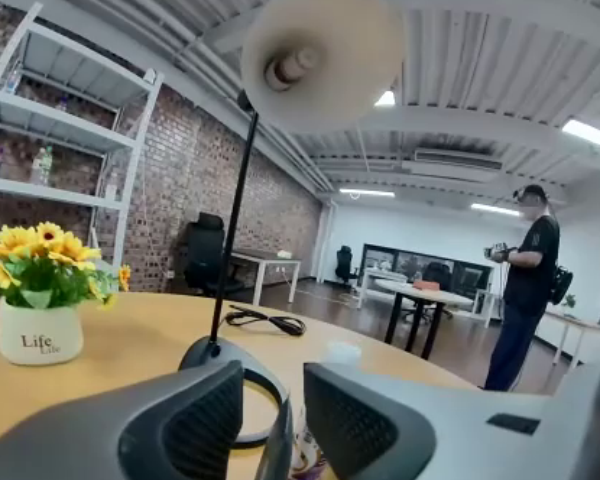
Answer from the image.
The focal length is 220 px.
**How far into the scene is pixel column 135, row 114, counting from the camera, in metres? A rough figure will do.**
It's about 1.55 metres away.

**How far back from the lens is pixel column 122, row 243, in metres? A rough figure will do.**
Somewhere near 1.15 metres.

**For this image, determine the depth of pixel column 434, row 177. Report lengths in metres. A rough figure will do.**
Approximately 3.96 metres.

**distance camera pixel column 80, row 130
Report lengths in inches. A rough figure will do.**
It's about 33 inches away.

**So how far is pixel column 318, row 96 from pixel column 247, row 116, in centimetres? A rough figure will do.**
Roughly 306 centimetres in a straight line.

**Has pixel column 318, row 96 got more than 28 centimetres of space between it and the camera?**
nope

